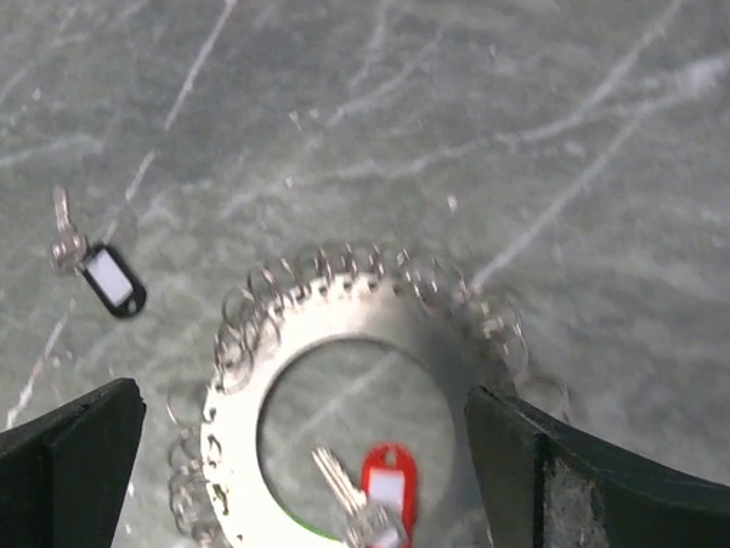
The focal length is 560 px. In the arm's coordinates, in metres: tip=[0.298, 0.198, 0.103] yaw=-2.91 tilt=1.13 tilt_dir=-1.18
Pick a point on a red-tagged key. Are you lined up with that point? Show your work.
Red-tagged key: pixel (387, 500)
Where the gripper would land if lowered straight down: (389, 410)
Offset right in the image ~ -0.002 m
Offset up in the image ~ -0.035 m
Image right, in the arm's axes = (cos(yaw), sin(yaw)) = (cos(-2.91), sin(-2.91)) = (-0.973, -0.230)
Image up, in the arm's axes = (-sin(yaw), cos(yaw)) = (0.230, -0.973)
Move = offset right * image right + offset up * image up = -0.002 * (-0.973, -0.230) + (-0.035) * (0.230, -0.973) = (-0.006, 0.035) m
Target = tip + move = (0.298, 0.198) + (-0.006, 0.035) = (0.292, 0.233) m
Length of the move = sqrt((-0.006)**2 + 0.035**2) = 0.036 m
Lined up (within 0.02 m)? 0.036 >= 0.02, so no
